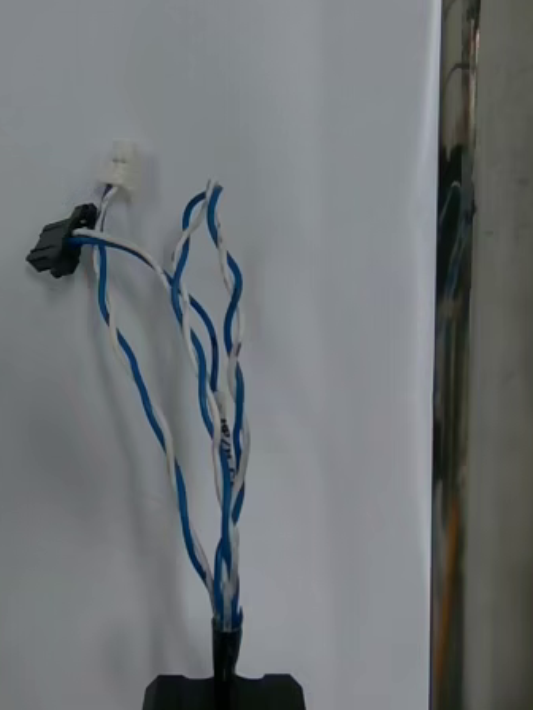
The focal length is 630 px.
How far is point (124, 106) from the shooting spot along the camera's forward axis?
110mm

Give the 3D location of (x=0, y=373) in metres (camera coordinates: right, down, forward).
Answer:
(-0.050, 0.003, 0.114)

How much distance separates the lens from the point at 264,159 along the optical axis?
11.7cm

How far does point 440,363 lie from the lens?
0.133 metres

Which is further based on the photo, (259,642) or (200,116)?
(259,642)

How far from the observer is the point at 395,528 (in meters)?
0.139

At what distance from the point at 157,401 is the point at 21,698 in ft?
0.239

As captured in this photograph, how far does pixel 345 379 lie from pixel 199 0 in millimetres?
74

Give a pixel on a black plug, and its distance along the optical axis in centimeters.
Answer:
(57,251), 10.6 centimeters

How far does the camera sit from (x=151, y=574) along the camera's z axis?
12.9 centimetres

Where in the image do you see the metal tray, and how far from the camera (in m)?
(508, 358), 0.122 m

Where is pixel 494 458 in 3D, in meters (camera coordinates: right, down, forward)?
(0.046, 0.021, 0.128)

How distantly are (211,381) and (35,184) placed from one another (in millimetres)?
48

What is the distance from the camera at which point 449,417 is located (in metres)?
0.134

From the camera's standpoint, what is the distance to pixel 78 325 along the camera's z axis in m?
0.115

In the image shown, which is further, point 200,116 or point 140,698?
point 140,698

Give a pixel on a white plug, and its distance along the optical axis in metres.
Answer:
[122,167], 0.112 metres

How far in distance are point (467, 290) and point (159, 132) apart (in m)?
0.067

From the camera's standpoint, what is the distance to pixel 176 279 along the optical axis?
0.118 metres
